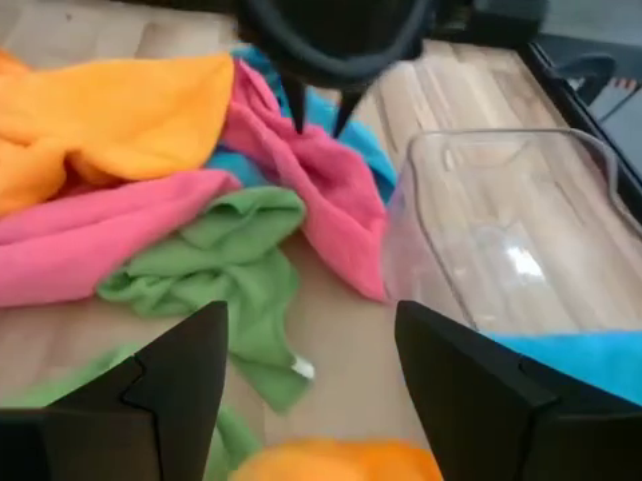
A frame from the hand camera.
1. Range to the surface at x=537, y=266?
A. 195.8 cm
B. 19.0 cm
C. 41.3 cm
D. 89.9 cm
C.
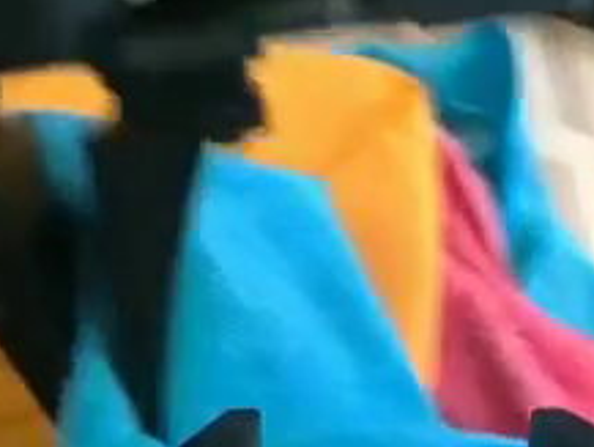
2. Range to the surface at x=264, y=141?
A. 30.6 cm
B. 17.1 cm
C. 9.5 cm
A.
